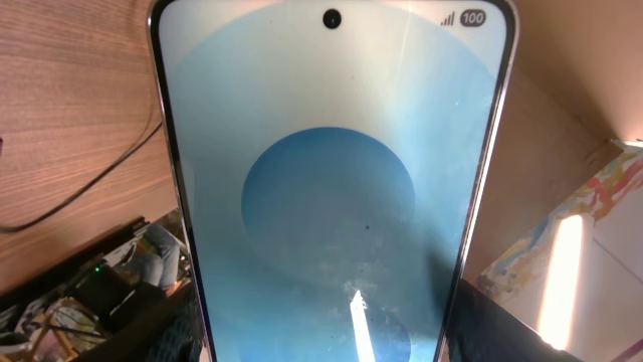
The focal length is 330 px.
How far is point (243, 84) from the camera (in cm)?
6.9
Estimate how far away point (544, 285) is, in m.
1.987
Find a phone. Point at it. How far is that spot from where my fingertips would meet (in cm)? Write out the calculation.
Where the fingertips would meet: at (318, 297), depth ≈ 9.5 cm
Phone: at (332, 97), depth ≈ 6.9 cm
Ahead = object depth - fingertip depth = 6.9 - 9.5 = -2.6 cm
Right of the fingertips ≈ 0.3 cm
Down from the fingertips ≈ -5.2 cm
Total distance = √(ahead² + right² + down²) = √((-2.6)² + 0.3² + (-5.2)²) = 5.8 cm
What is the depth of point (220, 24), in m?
0.065
